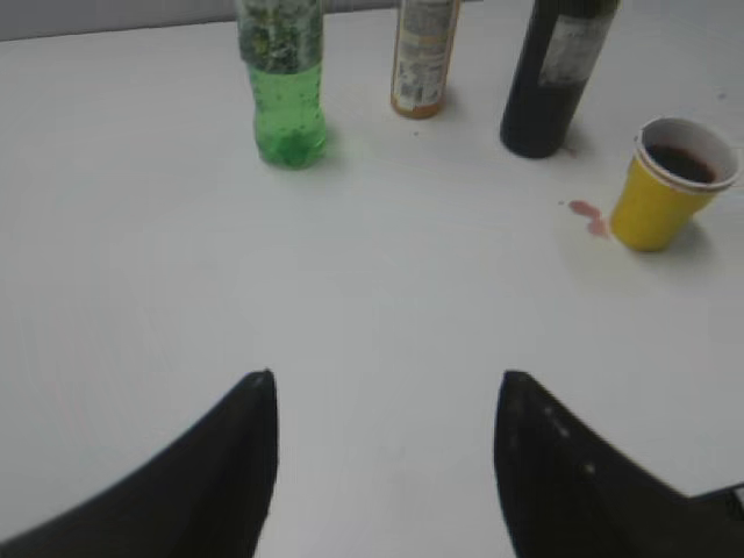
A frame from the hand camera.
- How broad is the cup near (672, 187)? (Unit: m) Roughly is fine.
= 0.06
